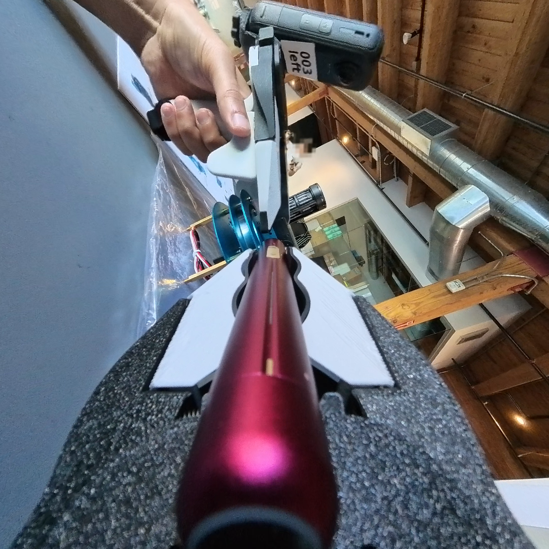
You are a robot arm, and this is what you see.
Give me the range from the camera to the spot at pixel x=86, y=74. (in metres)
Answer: 0.190 m
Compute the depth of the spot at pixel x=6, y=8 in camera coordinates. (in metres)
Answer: 0.140 m
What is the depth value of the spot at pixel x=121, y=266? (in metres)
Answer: 0.146 m
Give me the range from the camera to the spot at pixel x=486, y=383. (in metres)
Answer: 4.719 m
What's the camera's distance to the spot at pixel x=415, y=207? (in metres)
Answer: 4.894 m
